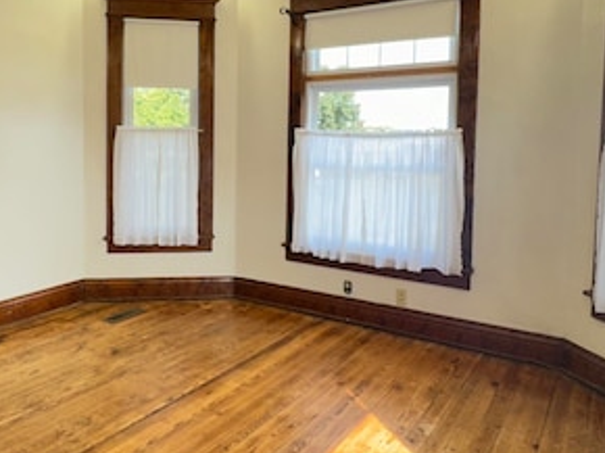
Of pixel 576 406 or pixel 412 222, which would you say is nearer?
pixel 576 406

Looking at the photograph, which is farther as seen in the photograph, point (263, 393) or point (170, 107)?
point (170, 107)

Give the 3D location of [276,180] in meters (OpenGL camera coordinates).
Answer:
(-0.24, 0.39, -4.30)

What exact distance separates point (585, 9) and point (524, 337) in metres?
1.98

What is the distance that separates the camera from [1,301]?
12.1 feet

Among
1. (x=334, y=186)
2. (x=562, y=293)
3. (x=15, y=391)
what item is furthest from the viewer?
(x=334, y=186)

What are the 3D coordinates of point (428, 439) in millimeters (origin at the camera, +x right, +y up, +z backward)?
(558, -967, -2642)

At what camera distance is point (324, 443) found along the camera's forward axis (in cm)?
255

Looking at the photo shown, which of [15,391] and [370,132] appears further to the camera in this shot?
[370,132]

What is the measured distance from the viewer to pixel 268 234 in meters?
4.41

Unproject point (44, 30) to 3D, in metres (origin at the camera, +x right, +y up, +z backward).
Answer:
(-1.97, 1.49, -3.72)

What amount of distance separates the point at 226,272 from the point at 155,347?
1.19m

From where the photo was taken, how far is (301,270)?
4313mm

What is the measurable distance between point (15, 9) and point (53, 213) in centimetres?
155

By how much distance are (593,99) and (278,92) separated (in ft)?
6.98

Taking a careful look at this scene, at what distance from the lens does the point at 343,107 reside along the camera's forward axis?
13.1ft

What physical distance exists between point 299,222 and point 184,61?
5.31 ft

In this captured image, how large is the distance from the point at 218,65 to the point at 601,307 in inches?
122

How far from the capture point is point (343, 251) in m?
4.08

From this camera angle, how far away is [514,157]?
3.45 metres

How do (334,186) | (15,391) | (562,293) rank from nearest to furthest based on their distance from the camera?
(15,391) → (562,293) → (334,186)

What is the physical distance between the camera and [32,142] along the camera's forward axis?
3767mm

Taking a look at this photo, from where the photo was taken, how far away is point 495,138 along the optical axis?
3.49 metres
